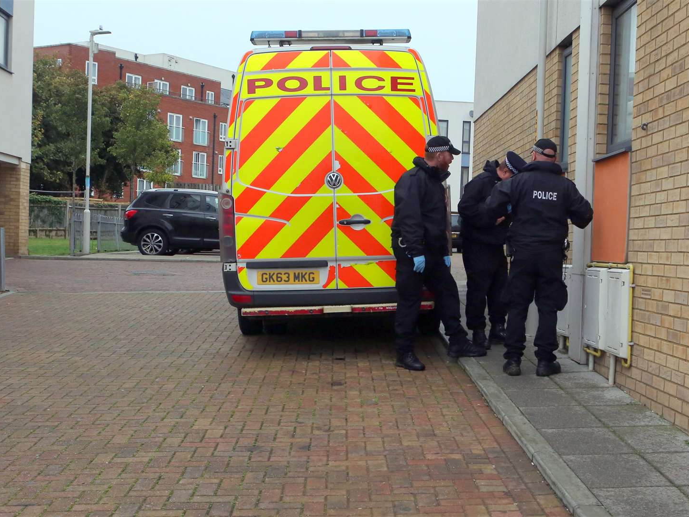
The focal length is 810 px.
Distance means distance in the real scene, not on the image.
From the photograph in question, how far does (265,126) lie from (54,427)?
10.9 feet

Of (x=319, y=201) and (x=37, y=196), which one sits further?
(x=37, y=196)

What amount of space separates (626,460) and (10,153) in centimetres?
1901

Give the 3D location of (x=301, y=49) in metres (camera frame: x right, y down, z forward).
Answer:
(-0.40, -1.95, 7.58)

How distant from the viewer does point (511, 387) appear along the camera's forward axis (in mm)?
6049

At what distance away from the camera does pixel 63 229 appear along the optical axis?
35.7 meters

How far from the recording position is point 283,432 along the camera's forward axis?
202 inches

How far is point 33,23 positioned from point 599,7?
18.6 metres

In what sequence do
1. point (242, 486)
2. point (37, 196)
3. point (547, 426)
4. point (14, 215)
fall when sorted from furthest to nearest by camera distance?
point (37, 196)
point (14, 215)
point (547, 426)
point (242, 486)

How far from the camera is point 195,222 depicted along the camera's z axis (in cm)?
2159

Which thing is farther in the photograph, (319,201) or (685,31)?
(319,201)

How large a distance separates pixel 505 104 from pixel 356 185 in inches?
176

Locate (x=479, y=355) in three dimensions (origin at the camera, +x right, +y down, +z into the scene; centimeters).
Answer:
(121, 87, 725)

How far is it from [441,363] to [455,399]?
1376 millimetres

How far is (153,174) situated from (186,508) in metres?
40.2

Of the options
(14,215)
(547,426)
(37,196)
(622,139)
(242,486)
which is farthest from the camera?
(37,196)

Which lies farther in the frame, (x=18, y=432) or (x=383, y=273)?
(x=383, y=273)

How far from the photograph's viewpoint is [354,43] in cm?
787

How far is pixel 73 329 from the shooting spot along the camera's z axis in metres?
9.43

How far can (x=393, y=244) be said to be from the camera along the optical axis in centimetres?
702

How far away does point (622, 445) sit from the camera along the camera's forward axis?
4.58m

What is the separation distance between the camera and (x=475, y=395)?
6.10m

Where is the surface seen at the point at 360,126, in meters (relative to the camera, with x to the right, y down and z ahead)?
(0.14, -1.20, 7.37)
